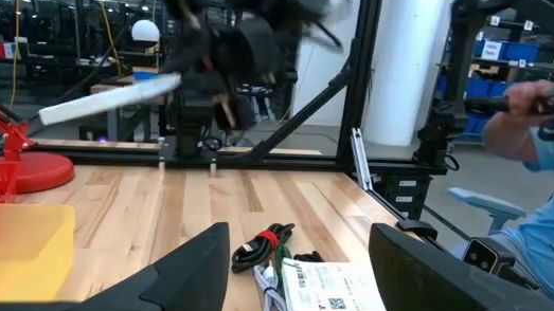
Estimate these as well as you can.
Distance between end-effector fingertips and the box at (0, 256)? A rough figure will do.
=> 42 centimetres
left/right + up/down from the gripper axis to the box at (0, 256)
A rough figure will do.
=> left: 31 centimetres / down: 16 centimetres
